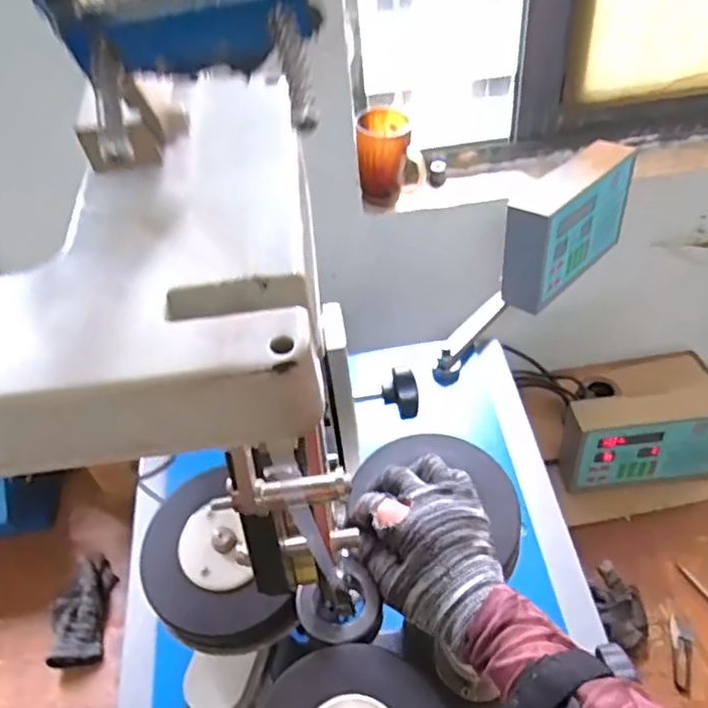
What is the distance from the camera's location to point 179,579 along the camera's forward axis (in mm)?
458

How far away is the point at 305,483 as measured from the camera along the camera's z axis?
248mm

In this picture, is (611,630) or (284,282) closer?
(284,282)

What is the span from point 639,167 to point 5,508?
1.045 metres

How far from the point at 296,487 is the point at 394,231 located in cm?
73.3

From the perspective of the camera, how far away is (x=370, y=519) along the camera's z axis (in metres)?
0.424

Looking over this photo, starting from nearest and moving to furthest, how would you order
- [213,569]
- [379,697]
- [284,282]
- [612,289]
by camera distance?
1. [284,282]
2. [379,697]
3. [213,569]
4. [612,289]

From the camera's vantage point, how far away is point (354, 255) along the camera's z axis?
3.073 feet

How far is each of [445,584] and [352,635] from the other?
8.7 cm

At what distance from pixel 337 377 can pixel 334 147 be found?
0.338 metres

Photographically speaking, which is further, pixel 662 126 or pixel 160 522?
pixel 662 126

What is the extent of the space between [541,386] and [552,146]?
398mm

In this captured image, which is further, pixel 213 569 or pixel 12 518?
pixel 12 518

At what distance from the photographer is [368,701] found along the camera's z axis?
0.394 metres

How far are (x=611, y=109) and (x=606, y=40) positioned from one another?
9.9 cm

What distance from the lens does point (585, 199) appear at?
2.525ft

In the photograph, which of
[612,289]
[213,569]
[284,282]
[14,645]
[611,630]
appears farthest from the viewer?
[612,289]

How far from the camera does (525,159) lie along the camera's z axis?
0.956m

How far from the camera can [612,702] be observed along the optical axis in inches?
12.66

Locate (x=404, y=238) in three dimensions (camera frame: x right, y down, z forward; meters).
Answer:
(0.079, -0.179, 0.948)

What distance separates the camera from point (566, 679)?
1.085 ft

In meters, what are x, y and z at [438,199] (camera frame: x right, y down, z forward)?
(0.125, -0.230, 0.911)

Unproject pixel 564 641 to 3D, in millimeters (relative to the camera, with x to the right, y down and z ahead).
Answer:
(127, 173, 372)
